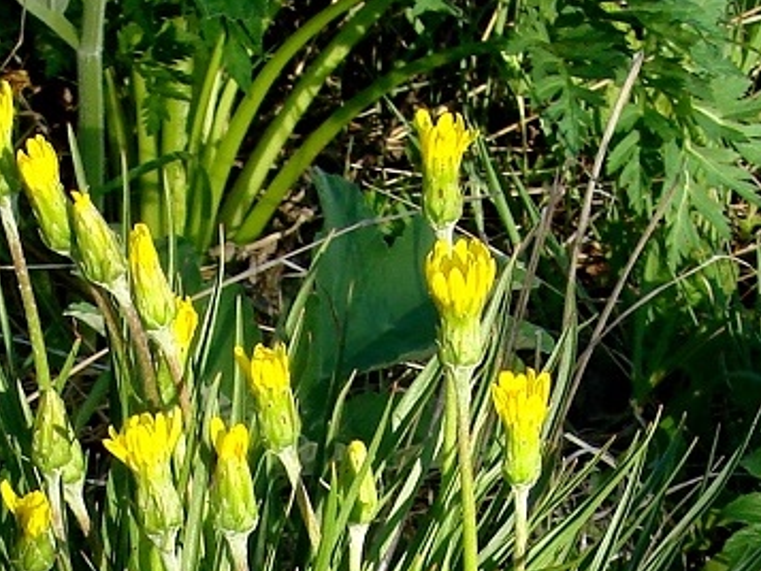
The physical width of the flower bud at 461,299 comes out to 0.013m.
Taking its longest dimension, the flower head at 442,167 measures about 0.029m.
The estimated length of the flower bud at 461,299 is 0.028m.
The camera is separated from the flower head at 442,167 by 0.711m.
